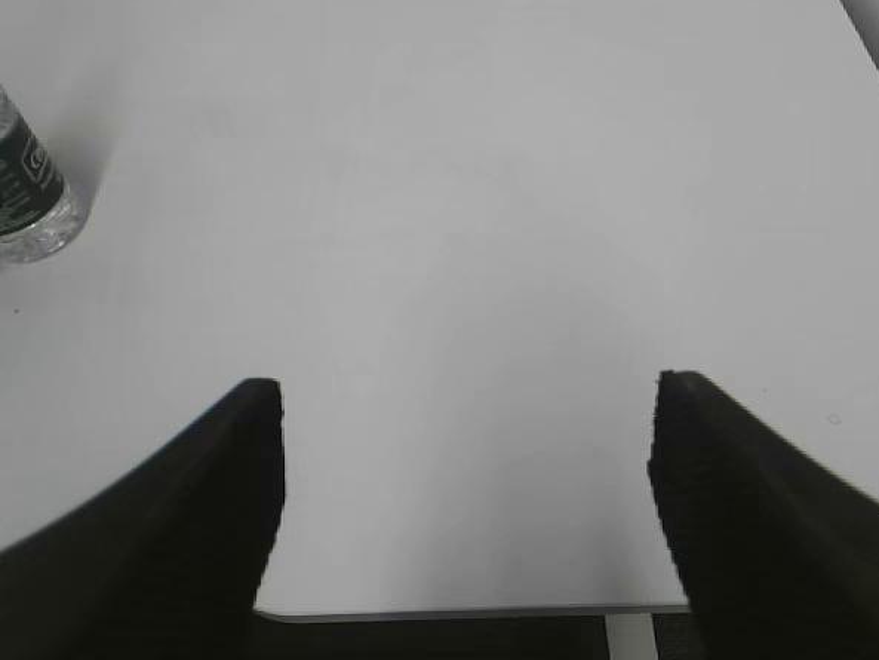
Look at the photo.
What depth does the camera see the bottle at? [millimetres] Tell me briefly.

395 millimetres from the camera.

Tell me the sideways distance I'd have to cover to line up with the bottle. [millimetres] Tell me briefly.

It comes to 224 millimetres to the left.

